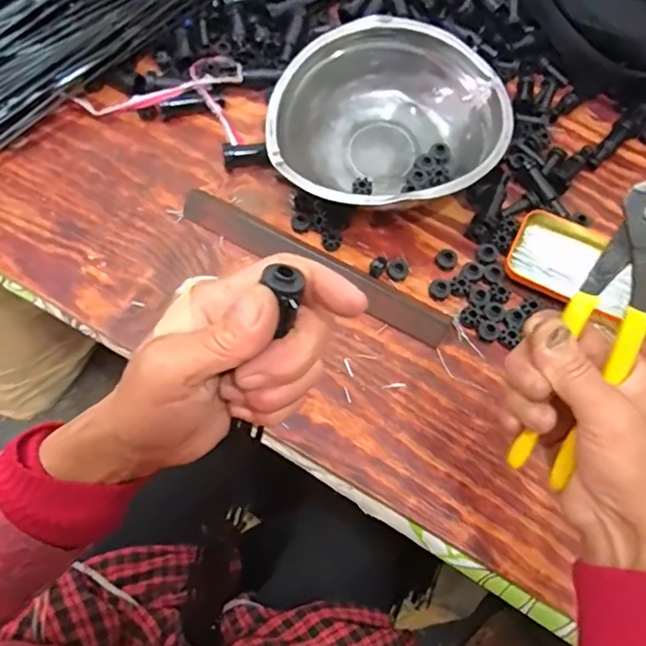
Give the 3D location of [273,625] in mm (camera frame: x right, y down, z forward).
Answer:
(-48, 293, 530)

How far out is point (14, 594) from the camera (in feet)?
1.011

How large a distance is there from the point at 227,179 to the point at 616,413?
0.419 m

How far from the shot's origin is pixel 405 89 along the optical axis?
581 mm

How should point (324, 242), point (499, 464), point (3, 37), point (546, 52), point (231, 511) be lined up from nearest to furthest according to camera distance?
point (499, 464) < point (324, 242) < point (3, 37) < point (546, 52) < point (231, 511)

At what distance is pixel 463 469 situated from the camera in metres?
0.447

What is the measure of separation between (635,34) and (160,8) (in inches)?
19.79

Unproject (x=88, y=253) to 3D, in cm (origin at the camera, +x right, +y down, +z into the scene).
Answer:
(-21.5, -6.3, 51.8)

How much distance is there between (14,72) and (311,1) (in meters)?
0.327

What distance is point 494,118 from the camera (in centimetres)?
53.9

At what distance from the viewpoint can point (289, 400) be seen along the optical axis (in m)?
0.271

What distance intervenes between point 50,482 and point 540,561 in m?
0.351

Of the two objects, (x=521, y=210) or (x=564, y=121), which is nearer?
(x=521, y=210)

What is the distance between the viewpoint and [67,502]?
0.925 ft

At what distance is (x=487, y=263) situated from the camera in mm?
526

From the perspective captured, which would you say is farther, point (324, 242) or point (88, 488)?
point (324, 242)

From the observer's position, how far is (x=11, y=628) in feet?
1.531

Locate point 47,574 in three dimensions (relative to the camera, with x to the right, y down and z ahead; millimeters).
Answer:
(-157, 144, 313)

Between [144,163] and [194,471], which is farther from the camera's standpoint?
[194,471]

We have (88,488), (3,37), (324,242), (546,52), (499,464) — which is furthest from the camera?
(546,52)

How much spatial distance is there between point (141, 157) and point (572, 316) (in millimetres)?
447

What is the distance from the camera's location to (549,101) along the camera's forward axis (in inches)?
24.43

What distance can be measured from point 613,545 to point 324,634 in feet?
1.067
